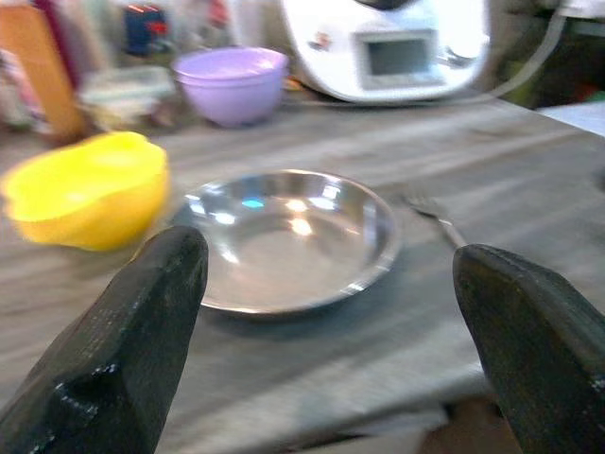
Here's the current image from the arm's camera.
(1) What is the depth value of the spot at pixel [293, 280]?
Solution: Roughly 10.1 in.
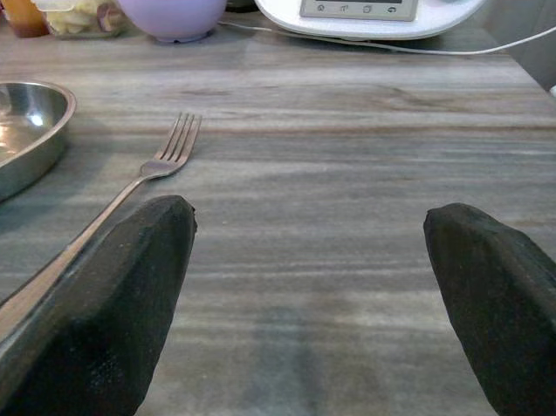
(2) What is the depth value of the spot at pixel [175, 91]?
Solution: Roughly 12.4 in.
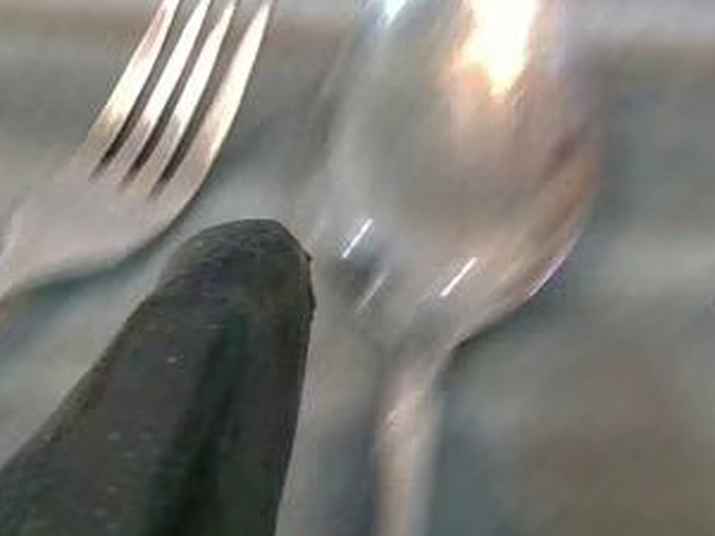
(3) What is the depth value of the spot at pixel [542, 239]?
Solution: Roughly 5.1 in.
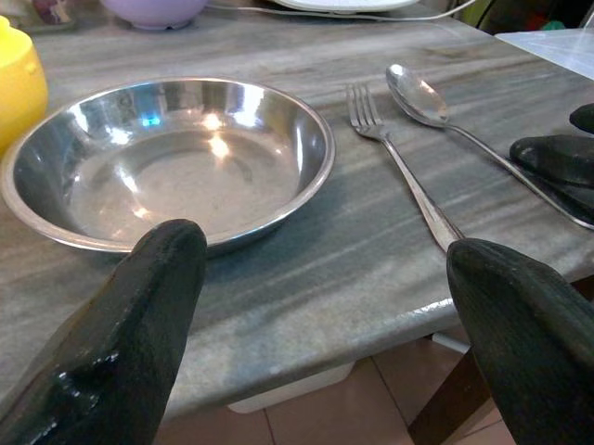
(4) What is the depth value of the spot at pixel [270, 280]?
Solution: Roughly 6.8 in.
